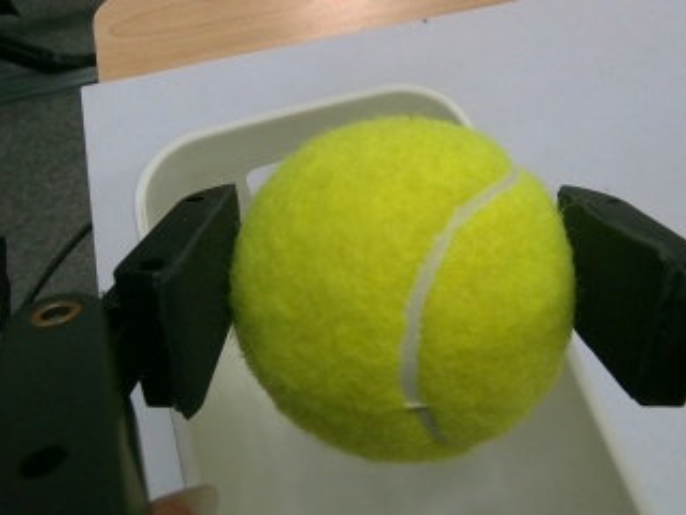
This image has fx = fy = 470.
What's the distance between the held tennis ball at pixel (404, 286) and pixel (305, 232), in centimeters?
1.6
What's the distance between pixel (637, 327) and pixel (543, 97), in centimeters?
21.9
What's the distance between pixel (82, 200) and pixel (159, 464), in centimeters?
101.9
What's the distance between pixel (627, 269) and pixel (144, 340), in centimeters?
8.2
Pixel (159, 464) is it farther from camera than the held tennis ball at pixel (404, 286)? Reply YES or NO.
YES
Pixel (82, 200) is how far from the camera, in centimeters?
106.1
